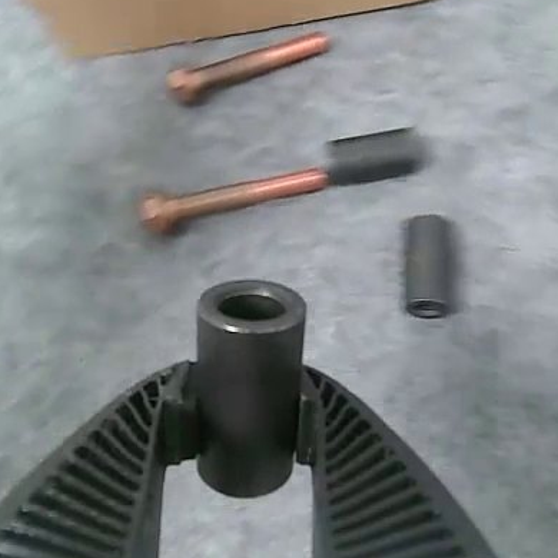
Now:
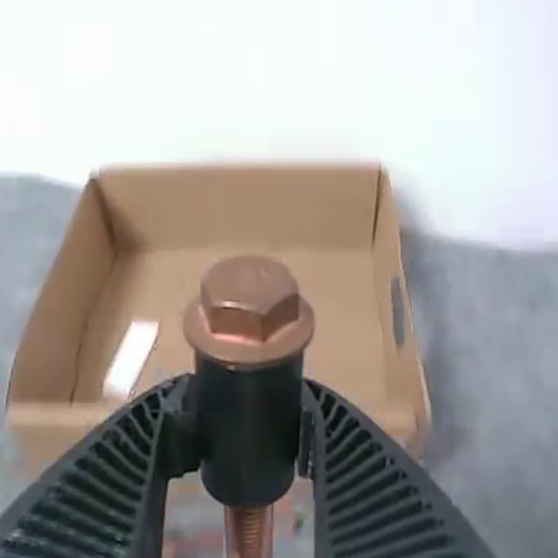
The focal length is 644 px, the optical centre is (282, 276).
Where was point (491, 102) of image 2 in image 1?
out of view
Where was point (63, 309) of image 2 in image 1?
out of view
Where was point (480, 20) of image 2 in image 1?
out of view
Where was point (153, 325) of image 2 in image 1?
out of view
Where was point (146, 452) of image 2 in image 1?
on the gripper
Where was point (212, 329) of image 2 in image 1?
moved
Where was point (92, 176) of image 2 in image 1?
out of view
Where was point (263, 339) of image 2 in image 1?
moved
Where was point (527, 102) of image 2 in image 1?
out of view
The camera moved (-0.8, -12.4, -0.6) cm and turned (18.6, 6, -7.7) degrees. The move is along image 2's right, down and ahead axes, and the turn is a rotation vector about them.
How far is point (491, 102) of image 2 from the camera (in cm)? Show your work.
Same point in image 1: out of view, so can't triangulate
Depth ≈ 39.0 cm
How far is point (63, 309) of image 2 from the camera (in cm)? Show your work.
Same point in image 1: out of view, so can't triangulate
Depth ≈ 36.5 cm
